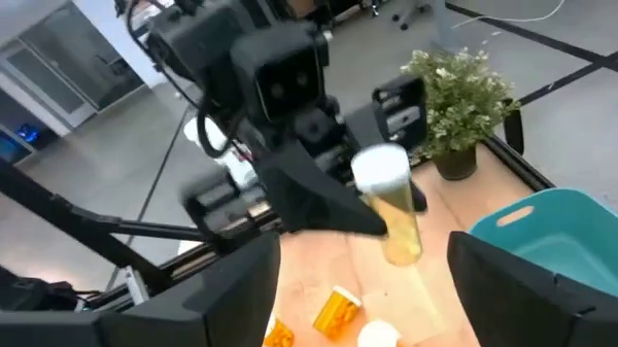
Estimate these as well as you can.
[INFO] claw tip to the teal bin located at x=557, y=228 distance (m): 0.418
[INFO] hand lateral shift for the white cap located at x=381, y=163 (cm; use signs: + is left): -1.3
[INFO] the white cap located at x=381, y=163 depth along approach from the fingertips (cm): 5.4
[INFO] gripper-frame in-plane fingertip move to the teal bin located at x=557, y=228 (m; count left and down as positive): (-0.278, 0.140)
